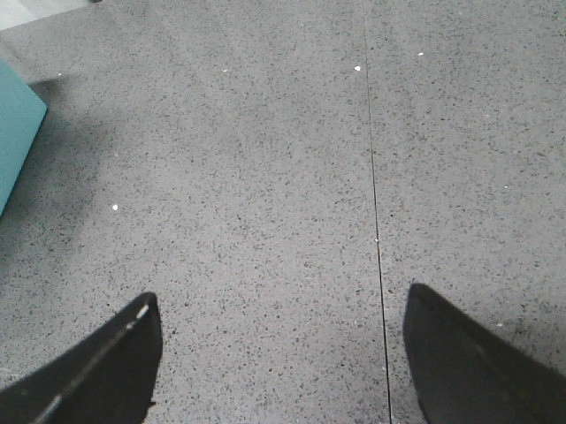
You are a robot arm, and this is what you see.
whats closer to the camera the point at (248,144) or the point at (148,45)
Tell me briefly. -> Looks like the point at (248,144).
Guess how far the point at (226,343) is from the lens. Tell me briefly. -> 33.4 centimetres or so.
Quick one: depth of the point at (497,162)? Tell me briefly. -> Maybe 33.7 centimetres.
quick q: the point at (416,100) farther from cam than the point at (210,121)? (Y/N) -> N
